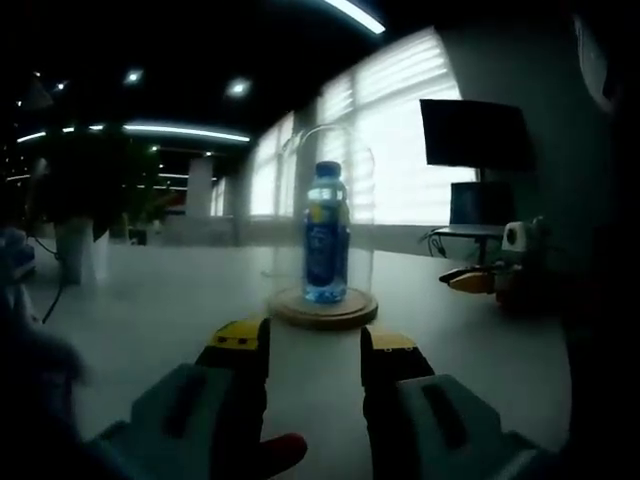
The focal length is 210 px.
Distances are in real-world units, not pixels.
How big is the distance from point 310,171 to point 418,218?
133.2cm

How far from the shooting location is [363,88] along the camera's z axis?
1.88 m

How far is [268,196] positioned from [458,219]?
10.109 ft

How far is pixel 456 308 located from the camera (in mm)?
293

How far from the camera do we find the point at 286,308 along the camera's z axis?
28.1 cm

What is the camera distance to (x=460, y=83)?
1.03m

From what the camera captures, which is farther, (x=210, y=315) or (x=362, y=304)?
(x=362, y=304)

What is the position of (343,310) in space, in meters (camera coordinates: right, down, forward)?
(0.025, 0.109, 0.277)

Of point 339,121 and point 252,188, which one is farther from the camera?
point 252,188

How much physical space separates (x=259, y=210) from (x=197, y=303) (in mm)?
3654

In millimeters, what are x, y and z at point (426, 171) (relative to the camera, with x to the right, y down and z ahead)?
(746, -442, 1388)

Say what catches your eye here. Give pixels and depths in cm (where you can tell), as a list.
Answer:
- dark monitor [475,135]: 75.2 cm
- clear glass dome cover [361,200]
- white table [170,300]: 27.4 cm
- blue Mizone bottle [326,235]: 29.6 cm

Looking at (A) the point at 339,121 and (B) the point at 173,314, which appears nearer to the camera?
(B) the point at 173,314

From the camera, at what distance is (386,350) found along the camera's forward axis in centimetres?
7.6

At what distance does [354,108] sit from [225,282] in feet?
7.17

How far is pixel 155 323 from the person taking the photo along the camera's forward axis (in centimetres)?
18.9

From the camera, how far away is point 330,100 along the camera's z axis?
7.627ft

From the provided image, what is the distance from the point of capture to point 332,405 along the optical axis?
0.12m
